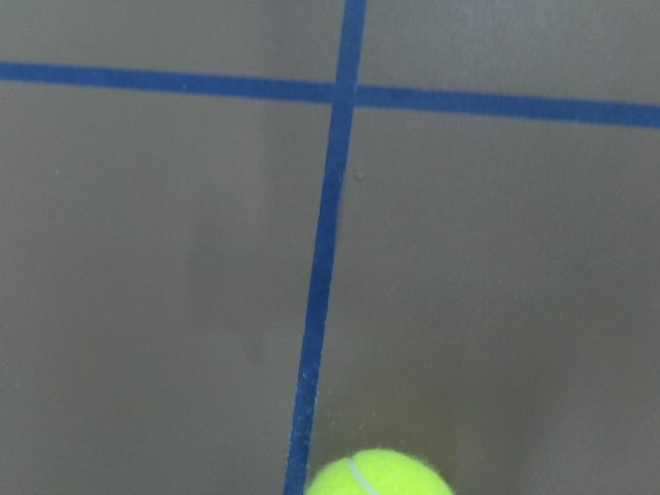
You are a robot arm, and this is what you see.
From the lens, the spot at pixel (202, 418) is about 0.231 m away.
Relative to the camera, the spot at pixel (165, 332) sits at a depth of 0.233 m.
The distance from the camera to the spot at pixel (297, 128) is 0.221 m.
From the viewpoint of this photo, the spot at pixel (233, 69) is 0.225 m away.
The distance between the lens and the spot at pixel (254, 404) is 0.228 m.
